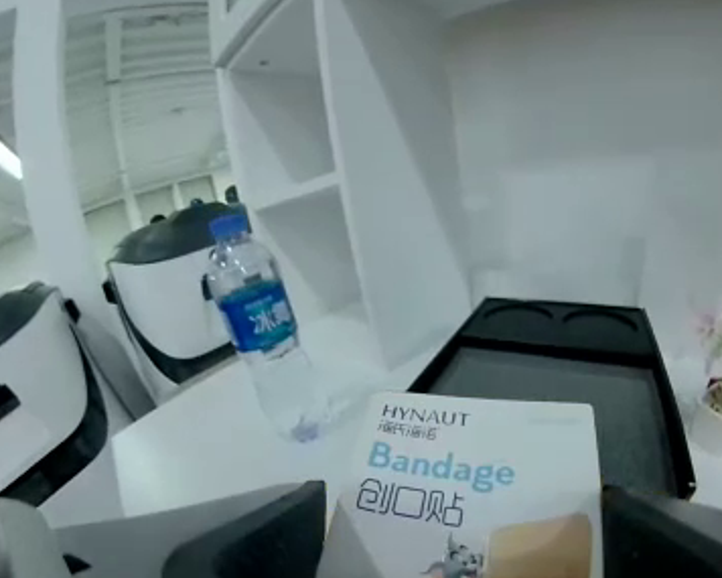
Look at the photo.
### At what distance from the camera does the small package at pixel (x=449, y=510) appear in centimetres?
8.2 cm

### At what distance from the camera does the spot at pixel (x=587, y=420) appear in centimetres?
8.1 cm

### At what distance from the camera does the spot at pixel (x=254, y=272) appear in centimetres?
27.0 cm

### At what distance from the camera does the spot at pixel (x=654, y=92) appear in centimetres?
25.0 cm

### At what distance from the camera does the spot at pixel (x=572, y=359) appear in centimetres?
22.6 cm

